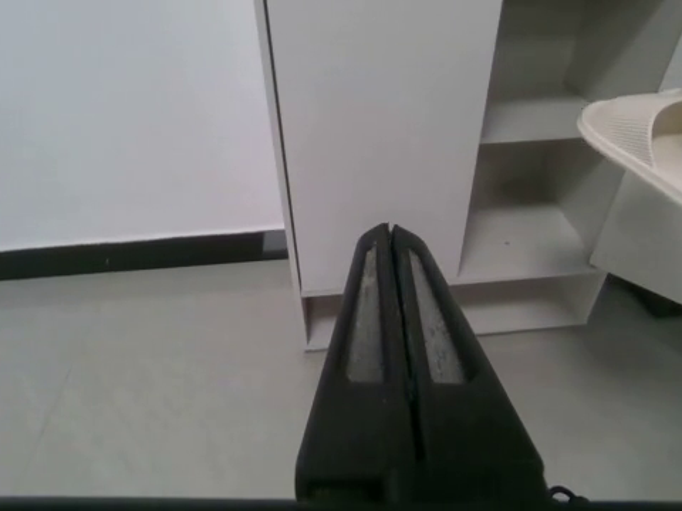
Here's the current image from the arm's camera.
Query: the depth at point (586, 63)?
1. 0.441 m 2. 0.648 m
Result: 2. 0.648 m
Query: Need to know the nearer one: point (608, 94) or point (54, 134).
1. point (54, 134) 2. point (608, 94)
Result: 2. point (608, 94)
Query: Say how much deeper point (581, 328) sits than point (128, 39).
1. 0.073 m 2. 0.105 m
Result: 2. 0.105 m
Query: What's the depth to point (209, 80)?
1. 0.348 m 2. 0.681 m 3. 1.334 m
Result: 2. 0.681 m
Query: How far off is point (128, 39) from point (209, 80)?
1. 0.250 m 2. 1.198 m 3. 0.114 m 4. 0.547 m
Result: 3. 0.114 m
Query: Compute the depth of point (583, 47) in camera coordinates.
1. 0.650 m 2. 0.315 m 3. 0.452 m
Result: 1. 0.650 m
